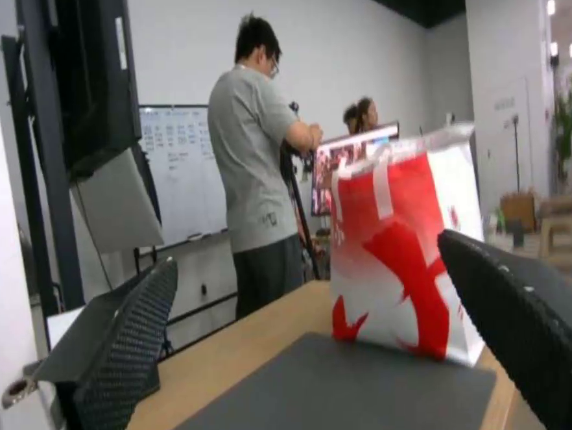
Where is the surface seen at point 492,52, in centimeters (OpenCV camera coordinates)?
(318.7, -187.0, 493.9)

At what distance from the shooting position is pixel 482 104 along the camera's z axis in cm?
508.2

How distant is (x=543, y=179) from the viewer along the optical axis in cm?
464.3

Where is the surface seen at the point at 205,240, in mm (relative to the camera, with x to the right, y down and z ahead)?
(-736, 178, 2906)

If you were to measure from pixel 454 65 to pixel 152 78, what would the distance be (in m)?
5.20

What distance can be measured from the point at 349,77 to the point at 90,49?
4.22 m

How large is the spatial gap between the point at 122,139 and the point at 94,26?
21.4cm

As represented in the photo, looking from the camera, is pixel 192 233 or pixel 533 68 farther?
pixel 533 68

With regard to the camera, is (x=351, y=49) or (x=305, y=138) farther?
(x=351, y=49)

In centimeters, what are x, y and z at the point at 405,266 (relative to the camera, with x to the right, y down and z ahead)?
(20.5, 6.6, 54.3)

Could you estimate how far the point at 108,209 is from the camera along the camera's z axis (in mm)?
1537

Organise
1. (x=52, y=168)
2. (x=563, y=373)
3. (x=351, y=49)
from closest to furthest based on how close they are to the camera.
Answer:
(x=563, y=373), (x=52, y=168), (x=351, y=49)

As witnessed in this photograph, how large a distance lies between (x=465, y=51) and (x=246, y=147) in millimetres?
5652

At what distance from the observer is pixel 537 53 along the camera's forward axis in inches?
180.71

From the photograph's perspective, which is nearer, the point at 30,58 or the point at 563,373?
the point at 563,373

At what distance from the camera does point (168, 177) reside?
251.8 cm

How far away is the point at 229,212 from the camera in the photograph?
1.43 metres

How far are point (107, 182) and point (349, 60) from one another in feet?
12.61

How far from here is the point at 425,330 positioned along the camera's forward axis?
56.5cm

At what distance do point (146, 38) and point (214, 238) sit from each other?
1.40 meters

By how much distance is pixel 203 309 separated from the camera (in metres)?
2.87

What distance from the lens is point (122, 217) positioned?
1.54 meters

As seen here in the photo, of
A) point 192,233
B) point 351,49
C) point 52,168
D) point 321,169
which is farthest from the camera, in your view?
point 351,49
